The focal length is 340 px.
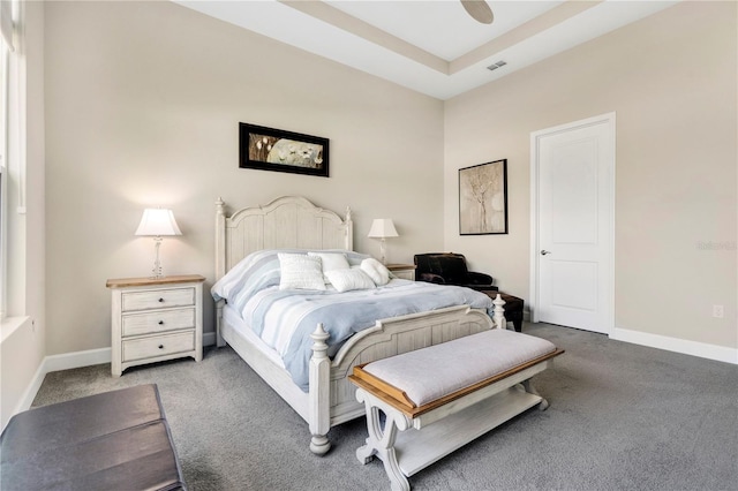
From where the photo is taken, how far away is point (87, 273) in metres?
2.82

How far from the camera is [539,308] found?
167 inches

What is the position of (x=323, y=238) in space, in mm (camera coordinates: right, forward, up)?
(-525, 3961, 86)

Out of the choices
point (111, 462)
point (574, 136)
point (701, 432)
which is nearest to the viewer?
point (111, 462)

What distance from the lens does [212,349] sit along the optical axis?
3.20m

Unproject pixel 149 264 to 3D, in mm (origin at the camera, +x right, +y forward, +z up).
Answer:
(-1947, 3045, -169)

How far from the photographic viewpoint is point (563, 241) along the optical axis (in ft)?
13.1

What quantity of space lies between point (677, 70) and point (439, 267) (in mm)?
3079

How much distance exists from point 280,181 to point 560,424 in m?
3.24

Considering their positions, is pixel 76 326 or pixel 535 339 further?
pixel 76 326

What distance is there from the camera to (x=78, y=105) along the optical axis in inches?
109

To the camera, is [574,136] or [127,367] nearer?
[127,367]

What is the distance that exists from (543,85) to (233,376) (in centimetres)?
451

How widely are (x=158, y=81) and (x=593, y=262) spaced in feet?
15.4

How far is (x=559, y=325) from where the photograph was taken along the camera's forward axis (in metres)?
4.05

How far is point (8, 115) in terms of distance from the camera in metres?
2.13

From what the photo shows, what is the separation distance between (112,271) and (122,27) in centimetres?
208

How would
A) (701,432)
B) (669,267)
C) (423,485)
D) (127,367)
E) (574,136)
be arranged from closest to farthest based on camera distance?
1. (423,485)
2. (701,432)
3. (127,367)
4. (669,267)
5. (574,136)

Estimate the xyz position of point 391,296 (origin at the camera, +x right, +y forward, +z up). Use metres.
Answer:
(0.16, 2.39, -0.36)

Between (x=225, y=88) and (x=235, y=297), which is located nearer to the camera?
(x=235, y=297)

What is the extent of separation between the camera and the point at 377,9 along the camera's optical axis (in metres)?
3.49

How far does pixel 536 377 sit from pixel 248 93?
3.70 meters

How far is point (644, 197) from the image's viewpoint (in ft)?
11.0
